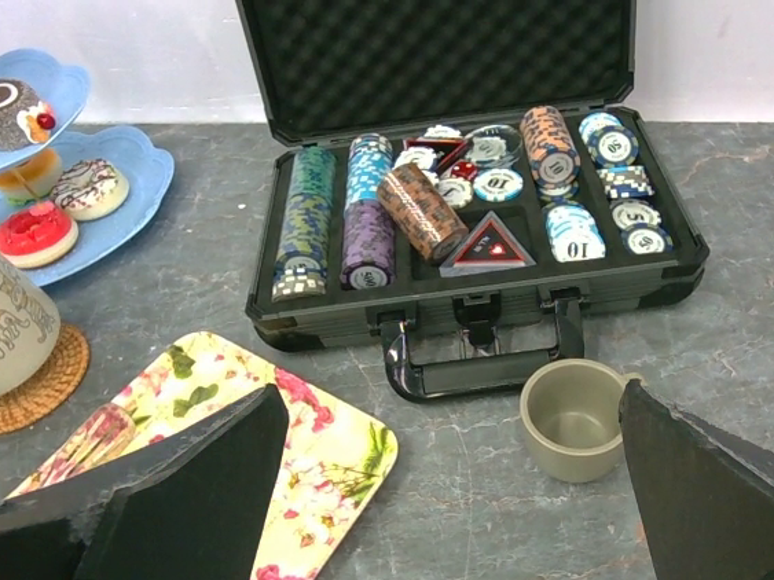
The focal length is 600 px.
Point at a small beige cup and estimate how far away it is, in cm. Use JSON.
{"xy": [571, 392], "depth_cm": 37.8}
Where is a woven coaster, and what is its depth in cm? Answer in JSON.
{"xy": [8, 413], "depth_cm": 44.7}
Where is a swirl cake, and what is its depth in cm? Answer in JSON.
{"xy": [8, 117], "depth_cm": 48.8}
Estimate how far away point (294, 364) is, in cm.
45.5
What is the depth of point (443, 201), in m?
0.44
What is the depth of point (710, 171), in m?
0.55
